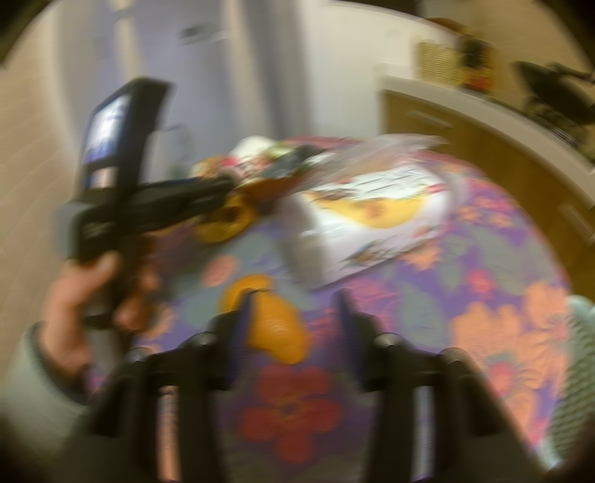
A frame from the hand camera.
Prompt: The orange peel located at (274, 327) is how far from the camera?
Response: 137 mm

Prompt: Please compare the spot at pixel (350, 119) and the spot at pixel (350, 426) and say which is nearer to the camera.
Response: the spot at pixel (350, 426)

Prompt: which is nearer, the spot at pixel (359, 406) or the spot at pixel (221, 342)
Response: the spot at pixel (221, 342)

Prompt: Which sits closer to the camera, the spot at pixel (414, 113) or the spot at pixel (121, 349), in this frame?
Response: the spot at pixel (121, 349)

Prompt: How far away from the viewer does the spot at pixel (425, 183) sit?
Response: 154 mm

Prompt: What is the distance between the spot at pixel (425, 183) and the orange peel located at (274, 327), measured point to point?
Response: 152 mm

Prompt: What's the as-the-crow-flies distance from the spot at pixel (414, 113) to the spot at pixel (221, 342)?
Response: 690 mm

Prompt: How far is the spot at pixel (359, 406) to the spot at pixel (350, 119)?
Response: 739 mm

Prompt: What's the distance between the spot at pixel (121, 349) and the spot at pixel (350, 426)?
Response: 174 mm

